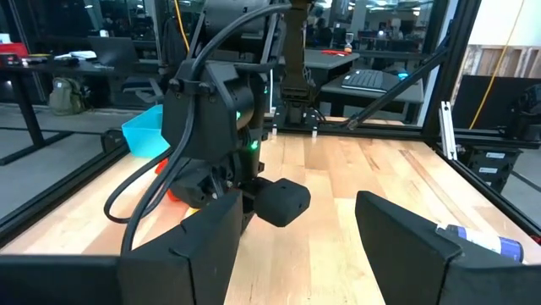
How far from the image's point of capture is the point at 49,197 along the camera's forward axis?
1.374 ft

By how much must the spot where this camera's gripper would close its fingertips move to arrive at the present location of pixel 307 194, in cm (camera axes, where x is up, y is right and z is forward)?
(-2.5, 2.8, 19.7)

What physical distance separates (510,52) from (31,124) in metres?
4.552

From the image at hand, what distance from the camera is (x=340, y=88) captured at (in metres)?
0.990

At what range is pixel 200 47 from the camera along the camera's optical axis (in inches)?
9.90

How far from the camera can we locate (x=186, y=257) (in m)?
0.058

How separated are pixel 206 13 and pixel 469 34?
2.102 feet

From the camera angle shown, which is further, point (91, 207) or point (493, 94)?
point (493, 94)

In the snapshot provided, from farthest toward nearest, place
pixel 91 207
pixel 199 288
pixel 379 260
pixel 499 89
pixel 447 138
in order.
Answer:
pixel 499 89
pixel 447 138
pixel 91 207
pixel 379 260
pixel 199 288

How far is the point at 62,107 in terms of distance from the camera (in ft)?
10.717

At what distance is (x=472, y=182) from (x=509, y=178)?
0.319 m

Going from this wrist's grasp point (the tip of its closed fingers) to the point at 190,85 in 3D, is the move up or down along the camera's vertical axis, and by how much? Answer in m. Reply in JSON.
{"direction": "up", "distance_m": 0.072}

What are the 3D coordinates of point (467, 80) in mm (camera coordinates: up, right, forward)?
(739, 1921, 2670)

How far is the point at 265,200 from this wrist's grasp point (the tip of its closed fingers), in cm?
18.6

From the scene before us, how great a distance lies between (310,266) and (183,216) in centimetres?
20.2

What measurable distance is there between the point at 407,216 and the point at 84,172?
568 millimetres

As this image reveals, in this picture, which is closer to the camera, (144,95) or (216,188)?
(216,188)

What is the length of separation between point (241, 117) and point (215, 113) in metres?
0.021

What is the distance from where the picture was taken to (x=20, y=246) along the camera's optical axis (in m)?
0.344

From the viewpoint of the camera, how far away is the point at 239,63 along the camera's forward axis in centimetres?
23.6

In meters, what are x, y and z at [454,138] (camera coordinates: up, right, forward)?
(0.044, 0.486, 0.727)

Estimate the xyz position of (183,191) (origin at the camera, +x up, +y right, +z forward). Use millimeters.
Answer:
(-36, -89, 273)

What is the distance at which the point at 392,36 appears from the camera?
323.4cm

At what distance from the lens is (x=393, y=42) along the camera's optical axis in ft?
10.681

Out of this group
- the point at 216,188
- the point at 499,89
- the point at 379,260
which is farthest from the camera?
the point at 499,89

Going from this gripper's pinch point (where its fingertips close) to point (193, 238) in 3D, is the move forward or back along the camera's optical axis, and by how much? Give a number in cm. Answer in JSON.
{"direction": "back", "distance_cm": 4.3}

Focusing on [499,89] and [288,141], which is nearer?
[288,141]
